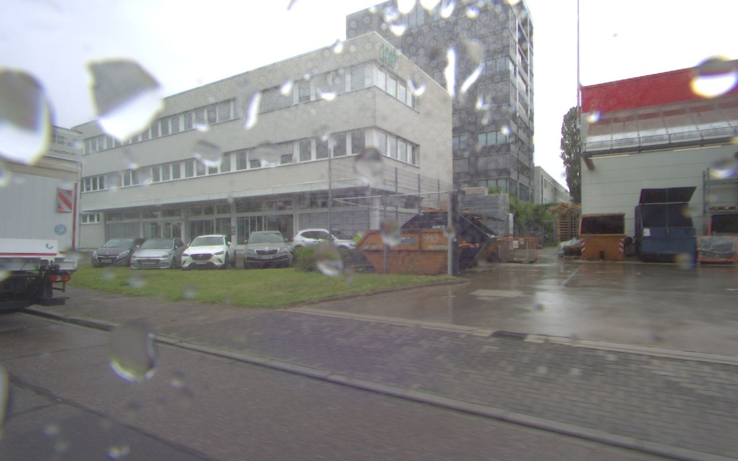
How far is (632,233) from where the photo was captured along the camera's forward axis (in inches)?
839

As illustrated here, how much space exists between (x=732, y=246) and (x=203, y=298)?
62.2ft

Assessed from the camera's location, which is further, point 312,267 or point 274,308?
point 312,267

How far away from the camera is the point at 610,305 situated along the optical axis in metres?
7.89

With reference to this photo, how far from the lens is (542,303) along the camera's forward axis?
8.34 m

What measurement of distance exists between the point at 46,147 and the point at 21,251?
1.98m

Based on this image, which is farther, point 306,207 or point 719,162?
point 306,207

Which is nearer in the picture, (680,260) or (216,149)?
(680,260)

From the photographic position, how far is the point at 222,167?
30.4 m

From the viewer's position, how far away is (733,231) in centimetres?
1885

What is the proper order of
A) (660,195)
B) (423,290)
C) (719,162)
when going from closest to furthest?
(423,290), (660,195), (719,162)

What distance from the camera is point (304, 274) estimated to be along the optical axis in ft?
44.2

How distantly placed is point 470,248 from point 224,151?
2160cm

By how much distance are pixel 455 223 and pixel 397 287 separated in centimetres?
290

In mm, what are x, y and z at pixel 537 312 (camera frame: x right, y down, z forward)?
(3099, 1450, 7488)

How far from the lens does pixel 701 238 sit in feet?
53.4

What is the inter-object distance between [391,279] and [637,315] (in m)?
5.85

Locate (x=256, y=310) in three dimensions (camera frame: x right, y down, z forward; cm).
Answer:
(-230, 157, 824)

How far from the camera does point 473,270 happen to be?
15.3 meters

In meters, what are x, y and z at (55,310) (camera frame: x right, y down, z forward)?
(-6.92, 1.71, 8.84)

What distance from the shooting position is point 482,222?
61.9ft

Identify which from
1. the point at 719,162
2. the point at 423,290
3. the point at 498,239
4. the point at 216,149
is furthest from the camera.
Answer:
the point at 216,149

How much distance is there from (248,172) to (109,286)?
57.1 feet
